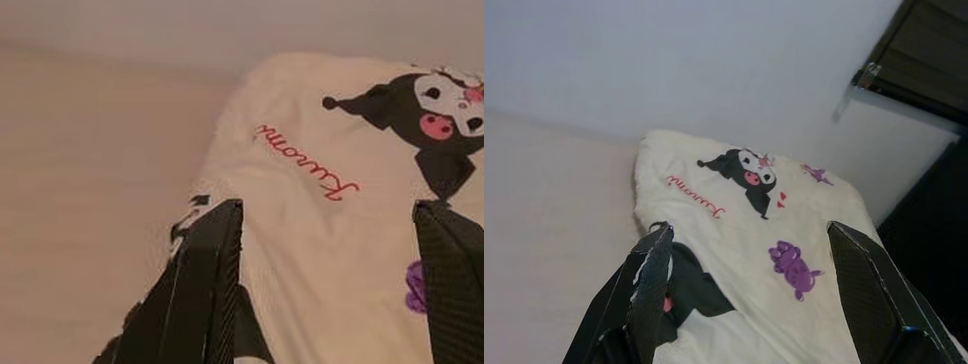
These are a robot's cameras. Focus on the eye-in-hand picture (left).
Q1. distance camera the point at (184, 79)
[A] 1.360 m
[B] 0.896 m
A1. [B]

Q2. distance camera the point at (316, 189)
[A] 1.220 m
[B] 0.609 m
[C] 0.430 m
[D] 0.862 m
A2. [B]

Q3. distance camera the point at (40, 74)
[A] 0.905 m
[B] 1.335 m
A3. [A]

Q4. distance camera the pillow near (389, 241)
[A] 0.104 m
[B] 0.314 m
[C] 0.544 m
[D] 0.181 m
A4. [C]

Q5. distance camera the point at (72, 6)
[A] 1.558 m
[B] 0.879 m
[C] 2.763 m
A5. [B]

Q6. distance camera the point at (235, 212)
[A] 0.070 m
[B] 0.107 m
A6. [B]

